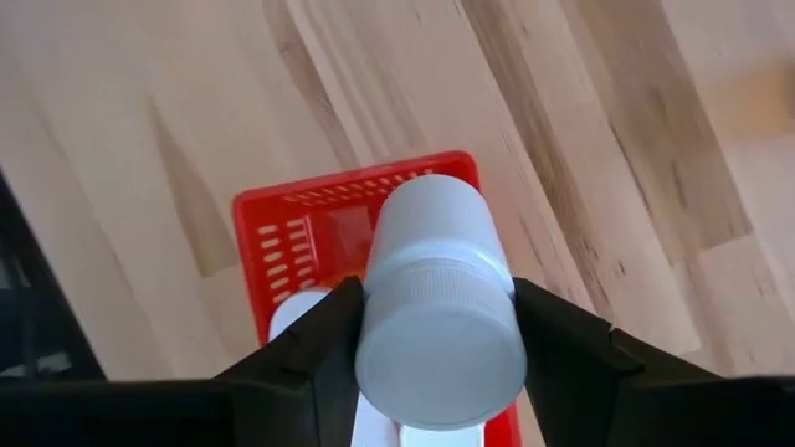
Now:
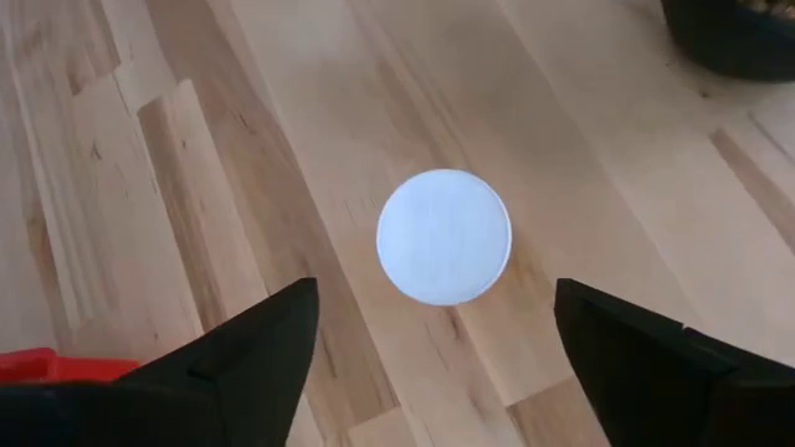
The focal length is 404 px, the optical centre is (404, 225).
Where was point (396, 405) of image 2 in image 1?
[749, 232]
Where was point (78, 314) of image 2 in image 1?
[370, 151]
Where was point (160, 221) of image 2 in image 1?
[469, 48]
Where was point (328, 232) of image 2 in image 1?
[687, 65]
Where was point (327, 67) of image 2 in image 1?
out of view
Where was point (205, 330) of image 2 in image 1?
[535, 166]
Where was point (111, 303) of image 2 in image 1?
[411, 139]
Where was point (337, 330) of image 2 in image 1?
[691, 166]
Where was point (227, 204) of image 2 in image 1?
[559, 30]
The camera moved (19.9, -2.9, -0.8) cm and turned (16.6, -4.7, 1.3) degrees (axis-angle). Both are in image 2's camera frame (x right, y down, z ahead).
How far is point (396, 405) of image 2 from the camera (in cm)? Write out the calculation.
In image 1: (749, 232)
Lens distortion: small
Without the rotation = (749, 232) rotated by (-16.6, 4.7, -1.3) degrees = (831, 349)
Disparity in x = 831 - 396 = 435 px
Pixels from centre = 831 - 404 = 427 px
Depth = (focal length * move right - pixels from centre * move ahead) / disparity = (404 * 19.9 - 427 * (-0.8)) / 435 = (8039.6 - (-341.6)) / 435 = 8381.2 / 435 = 19.3 cm
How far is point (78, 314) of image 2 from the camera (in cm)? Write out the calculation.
In image 1: (370, 151)
Lens distortion: small
Without the rotation = (370, 151) rotated by (-16.6, 4.7, -1.3) degrees = (403, 270)
Disparity in x = 403 - 78 = 325 px
Pixels from centre = 403 - 404 = -1 px
Depth = (focal length * move right - pixels from centre * move ahead) / disparity = (404 * 19.9 - (-1) * (-0.8)) / 325 = (8039.6 - 0.8) / 325 = 8038.8 / 325 = 24.7 cm
